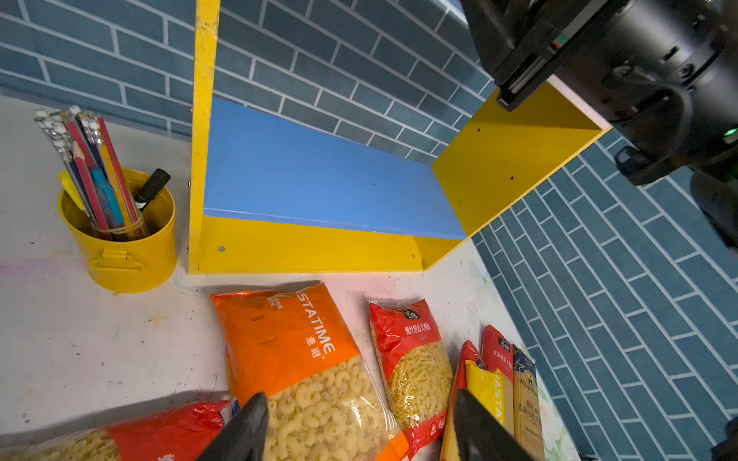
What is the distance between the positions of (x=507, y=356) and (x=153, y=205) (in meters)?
0.725

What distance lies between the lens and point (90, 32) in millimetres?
369

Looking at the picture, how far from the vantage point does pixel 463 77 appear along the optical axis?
559 mm

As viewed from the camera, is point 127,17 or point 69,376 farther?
point 127,17

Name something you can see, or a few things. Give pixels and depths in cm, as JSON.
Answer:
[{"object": "table", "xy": [100, 350], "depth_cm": 29.5}, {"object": "blue board", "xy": [319, 176], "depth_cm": 41.2}, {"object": "orange bag", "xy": [287, 339], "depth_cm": 33.4}]

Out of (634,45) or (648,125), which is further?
(648,125)

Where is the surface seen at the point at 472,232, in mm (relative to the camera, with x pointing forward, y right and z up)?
(547, 241, 37)

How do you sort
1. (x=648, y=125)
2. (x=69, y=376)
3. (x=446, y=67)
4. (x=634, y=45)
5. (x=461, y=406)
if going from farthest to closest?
1. (x=446, y=67)
2. (x=69, y=376)
3. (x=648, y=125)
4. (x=634, y=45)
5. (x=461, y=406)

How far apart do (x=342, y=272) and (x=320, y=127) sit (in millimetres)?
304

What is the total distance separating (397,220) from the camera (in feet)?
1.506

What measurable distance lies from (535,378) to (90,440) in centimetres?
79.2

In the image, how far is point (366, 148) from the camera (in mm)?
526

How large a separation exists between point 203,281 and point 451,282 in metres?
0.569

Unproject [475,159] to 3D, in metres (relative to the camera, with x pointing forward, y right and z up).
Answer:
(0.541, 0.245, 0.181)

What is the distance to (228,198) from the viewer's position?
1.012ft

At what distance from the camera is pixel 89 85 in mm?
418

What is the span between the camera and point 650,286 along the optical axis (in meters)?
0.563

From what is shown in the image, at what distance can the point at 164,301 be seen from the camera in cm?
34.9
